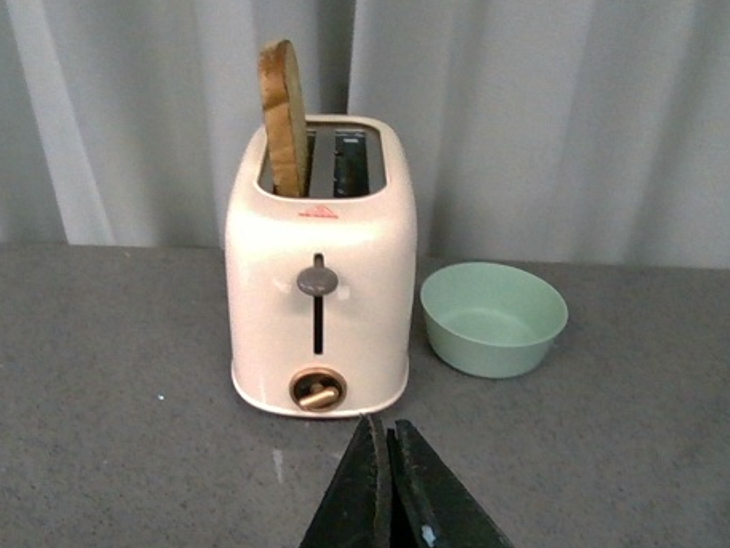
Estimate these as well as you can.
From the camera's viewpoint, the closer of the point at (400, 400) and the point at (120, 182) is the point at (400, 400).
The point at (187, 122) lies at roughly 63.2 centimetres from the camera.
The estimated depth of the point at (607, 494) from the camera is 42.9 centimetres.
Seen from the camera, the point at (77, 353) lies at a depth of 52.8 centimetres.
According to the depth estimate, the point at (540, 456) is 45.5 centimetres from the camera.
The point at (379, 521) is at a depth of 7.3 centimetres.
